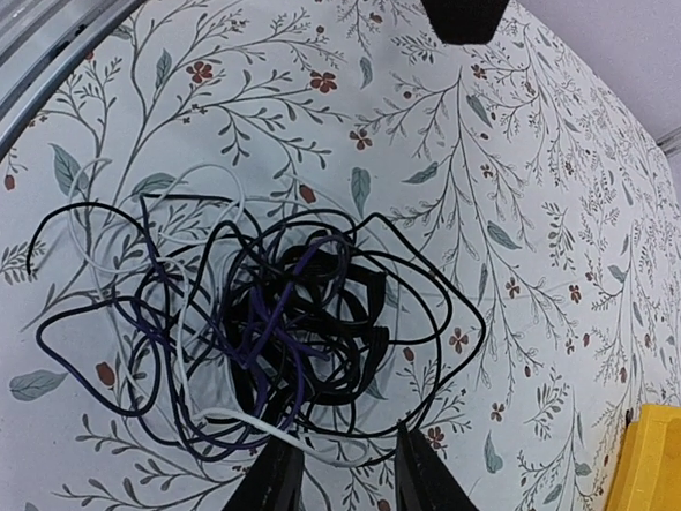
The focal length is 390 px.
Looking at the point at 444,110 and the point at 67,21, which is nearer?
the point at 67,21

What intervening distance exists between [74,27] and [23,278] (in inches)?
6.08

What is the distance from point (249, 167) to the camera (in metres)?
0.196

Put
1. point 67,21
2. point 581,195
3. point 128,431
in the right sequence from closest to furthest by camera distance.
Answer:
point 128,431, point 67,21, point 581,195

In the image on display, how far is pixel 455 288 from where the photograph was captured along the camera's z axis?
0.747 ft

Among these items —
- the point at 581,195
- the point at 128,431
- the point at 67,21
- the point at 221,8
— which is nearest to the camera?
the point at 128,431

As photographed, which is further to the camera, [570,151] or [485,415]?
[570,151]

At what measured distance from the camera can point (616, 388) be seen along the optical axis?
27.6cm

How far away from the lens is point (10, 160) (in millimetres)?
143

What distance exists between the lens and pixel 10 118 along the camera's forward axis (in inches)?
5.76

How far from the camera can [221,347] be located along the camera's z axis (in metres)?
0.160

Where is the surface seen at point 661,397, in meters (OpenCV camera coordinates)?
(0.352, 0.158, 0.312)

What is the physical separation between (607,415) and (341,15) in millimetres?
391

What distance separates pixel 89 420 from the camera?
13.3 centimetres

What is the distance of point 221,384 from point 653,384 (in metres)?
0.417

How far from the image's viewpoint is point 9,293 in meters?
0.131

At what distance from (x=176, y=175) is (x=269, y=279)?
0.237 ft

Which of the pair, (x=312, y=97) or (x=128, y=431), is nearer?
(x=128, y=431)

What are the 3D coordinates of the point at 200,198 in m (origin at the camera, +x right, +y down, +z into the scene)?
(-0.067, -0.027, 0.179)

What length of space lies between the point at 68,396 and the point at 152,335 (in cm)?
4.8

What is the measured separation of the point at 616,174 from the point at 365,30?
33.8 centimetres

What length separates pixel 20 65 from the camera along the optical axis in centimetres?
15.3

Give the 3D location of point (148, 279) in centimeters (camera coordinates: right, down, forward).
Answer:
(-8.5, 1.1, 16.0)
